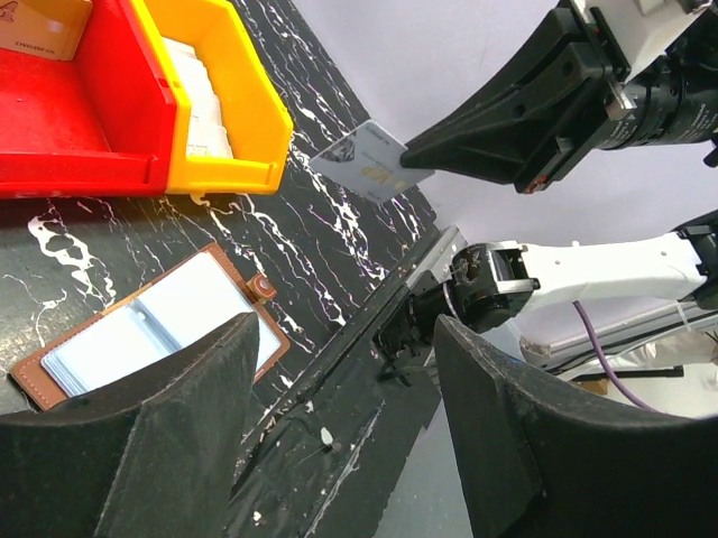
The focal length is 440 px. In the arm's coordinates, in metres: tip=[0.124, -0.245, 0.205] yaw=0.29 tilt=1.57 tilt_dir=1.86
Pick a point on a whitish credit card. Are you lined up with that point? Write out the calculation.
Whitish credit card: pixel (362, 161)
Spot straight below the gripper: (108, 450)
Gap right in the picture ≈ 0.042 m
Gap up in the picture ≈ 0.160 m
Picture right, in the arm's axes = (cos(yaw), sin(yaw)) = (cos(0.29), sin(0.29)) = (0.958, 0.286)
Picture up, in the arm's axes = (-sin(yaw), cos(yaw)) = (-0.286, 0.958)
Move = gap right × picture right + gap up × picture up = 0.042 × (0.958, 0.286) + 0.160 × (-0.286, 0.958) = (-0.006, 0.165) m
New position = tip + move = (0.124, -0.245) + (-0.006, 0.165) = (0.118, -0.080) m
Distance to move = √((-0.006)² + 0.165²) = 0.165 m
Lined up (within 0.02 m)? 0.165 ≥ 0.02, so no
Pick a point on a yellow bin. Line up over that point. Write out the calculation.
Yellow bin: pixel (255, 117)
Spot straight below the gripper: (108, 450)
Gap right in the picture ≈ 0.008 m
Gap up in the picture ≈ 0.292 m
Picture right, in the arm's axes = (cos(yaw), sin(yaw)) = (cos(0.29), sin(0.29)) = (0.958, 0.286)
Picture up, in the arm's axes = (-sin(yaw), cos(yaw)) = (-0.286, 0.958)
Move = gap right × picture right + gap up × picture up = 0.008 × (0.958, 0.286) + 0.292 × (-0.286, 0.958) = (-0.076, 0.282) m
New position = tip + move = (0.124, -0.245) + (-0.076, 0.282) = (0.048, 0.037) m
Distance to move = √((-0.076)² + 0.282²) = 0.292 m
Lined up before the move (within 0.02 m)? 0.292 ≥ 0.02, so no
